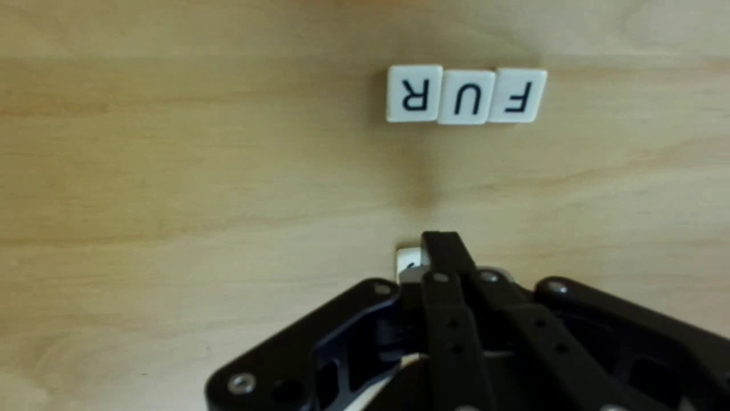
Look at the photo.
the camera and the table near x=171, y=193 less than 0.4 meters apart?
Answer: yes
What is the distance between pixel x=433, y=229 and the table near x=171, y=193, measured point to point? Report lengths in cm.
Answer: It comes to 10.7 centimeters.
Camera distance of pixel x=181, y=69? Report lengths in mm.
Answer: Estimated at 136 millimeters.
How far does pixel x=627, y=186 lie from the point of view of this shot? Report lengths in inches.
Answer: 7.2 inches or so.
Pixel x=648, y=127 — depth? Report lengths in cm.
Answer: It's 16.9 centimeters away.
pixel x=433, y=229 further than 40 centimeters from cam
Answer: no
